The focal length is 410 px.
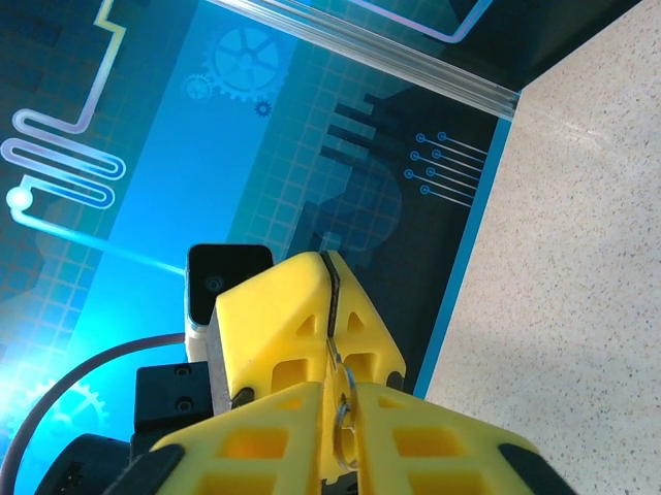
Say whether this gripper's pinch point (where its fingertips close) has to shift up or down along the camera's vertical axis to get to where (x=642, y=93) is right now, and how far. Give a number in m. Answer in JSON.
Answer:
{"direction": "up", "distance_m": 0.200}

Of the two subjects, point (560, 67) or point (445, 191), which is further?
point (445, 191)

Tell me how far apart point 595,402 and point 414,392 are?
42.4 cm

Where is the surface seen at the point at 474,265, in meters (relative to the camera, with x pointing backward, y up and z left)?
(-0.659, -0.023, -0.233)

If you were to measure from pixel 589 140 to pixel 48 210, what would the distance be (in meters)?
0.822

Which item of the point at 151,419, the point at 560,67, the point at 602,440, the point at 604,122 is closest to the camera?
the point at 151,419

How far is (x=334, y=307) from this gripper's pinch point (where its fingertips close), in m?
0.023

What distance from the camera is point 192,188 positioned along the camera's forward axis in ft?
2.356

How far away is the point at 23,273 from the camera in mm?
677

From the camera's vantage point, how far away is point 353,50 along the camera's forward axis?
0.747 meters

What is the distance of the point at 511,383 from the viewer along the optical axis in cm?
46.4

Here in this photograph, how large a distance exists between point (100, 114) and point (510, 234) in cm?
70.8

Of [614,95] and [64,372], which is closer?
[614,95]

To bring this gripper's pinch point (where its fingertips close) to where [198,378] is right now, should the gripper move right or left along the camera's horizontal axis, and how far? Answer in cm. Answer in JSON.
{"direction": "left", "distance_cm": 5.4}

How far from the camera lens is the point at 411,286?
75.9 cm

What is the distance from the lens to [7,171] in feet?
2.222

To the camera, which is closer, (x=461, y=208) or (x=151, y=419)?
(x=151, y=419)

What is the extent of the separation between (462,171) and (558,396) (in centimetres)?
49.0

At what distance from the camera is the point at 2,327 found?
67.0cm

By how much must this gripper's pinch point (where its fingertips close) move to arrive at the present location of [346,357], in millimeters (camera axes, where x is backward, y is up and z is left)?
(-21, 5, -3)

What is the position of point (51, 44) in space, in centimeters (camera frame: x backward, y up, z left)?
(-69.3, 35.9, 48.7)

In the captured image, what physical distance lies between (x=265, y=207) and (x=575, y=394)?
54.4 centimetres

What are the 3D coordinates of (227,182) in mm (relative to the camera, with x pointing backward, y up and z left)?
(-726, 125, 187)

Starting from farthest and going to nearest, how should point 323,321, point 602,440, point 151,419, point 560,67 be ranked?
point 560,67
point 602,440
point 151,419
point 323,321

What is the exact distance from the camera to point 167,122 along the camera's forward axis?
0.717 meters

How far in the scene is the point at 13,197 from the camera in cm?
67.8

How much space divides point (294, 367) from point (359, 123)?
0.709m
